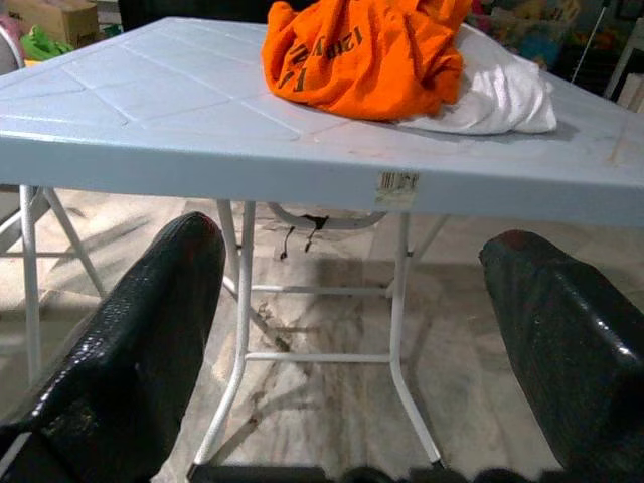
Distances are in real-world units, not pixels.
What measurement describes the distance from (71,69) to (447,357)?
101.2 centimetres

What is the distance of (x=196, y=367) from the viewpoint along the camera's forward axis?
0.081 m

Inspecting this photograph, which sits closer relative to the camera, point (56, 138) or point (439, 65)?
point (56, 138)

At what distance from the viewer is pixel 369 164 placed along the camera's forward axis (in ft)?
1.033

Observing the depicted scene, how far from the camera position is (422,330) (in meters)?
1.152

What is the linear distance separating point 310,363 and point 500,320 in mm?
991

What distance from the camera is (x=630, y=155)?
39.7cm

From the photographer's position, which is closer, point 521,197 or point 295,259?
point 521,197

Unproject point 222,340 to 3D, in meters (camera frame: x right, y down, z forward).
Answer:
(-0.258, 0.268, 1.077)

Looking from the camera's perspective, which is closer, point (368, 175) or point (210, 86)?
point (368, 175)

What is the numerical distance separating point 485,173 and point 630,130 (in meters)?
0.284

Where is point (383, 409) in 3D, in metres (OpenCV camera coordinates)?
(0.147, 0.397, 0.952)

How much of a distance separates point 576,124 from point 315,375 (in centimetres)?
78.2

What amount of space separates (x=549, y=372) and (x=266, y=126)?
0.327 m

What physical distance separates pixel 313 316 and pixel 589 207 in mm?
891

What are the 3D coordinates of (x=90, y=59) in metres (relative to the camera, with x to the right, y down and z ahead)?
(-0.306, -0.238, 0.540)

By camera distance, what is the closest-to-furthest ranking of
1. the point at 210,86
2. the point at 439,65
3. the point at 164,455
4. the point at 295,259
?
the point at 164,455 < the point at 439,65 < the point at 210,86 < the point at 295,259

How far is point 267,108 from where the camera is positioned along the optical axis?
40.5cm

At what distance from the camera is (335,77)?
39.5 cm

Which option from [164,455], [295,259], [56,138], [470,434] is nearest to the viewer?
[164,455]

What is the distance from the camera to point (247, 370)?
100.9 centimetres

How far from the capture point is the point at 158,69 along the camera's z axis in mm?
513

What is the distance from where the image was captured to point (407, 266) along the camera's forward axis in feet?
2.856
